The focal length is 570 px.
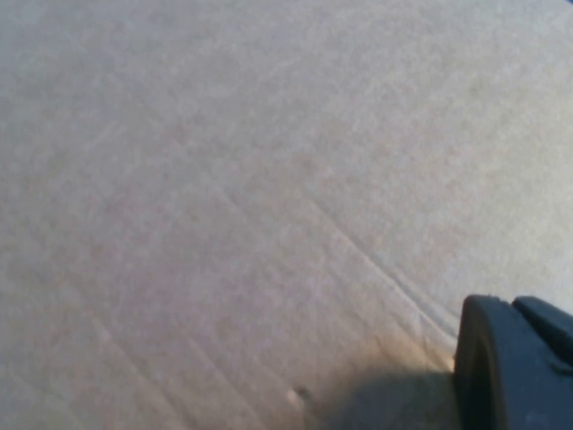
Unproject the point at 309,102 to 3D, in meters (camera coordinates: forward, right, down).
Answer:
(0.151, 0.006, -0.030)

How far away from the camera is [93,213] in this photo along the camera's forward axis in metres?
0.126

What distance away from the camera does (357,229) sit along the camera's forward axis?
13.3 cm

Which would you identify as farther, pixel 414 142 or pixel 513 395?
pixel 414 142

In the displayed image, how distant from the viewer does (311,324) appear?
12.1 centimetres

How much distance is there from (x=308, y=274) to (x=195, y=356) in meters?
0.030

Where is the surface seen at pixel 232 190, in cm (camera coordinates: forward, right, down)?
(13.4, -1.3, -0.6)

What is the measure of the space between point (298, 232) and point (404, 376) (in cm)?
3.9

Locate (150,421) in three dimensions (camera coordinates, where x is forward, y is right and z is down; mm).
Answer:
(107, -26, 39)

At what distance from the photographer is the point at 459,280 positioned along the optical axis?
13.0 centimetres

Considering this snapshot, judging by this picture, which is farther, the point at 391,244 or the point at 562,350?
the point at 391,244

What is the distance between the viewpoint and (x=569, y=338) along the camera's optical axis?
94mm

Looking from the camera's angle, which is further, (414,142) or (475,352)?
(414,142)

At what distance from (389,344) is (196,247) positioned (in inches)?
1.85

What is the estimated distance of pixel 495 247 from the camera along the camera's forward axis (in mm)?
136

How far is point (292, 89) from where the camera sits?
152 mm

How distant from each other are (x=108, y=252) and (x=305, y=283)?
0.140 feet

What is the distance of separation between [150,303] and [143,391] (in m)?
0.018

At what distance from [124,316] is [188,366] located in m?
0.017

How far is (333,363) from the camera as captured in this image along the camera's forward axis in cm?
11.9

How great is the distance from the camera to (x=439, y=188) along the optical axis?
14.2 cm
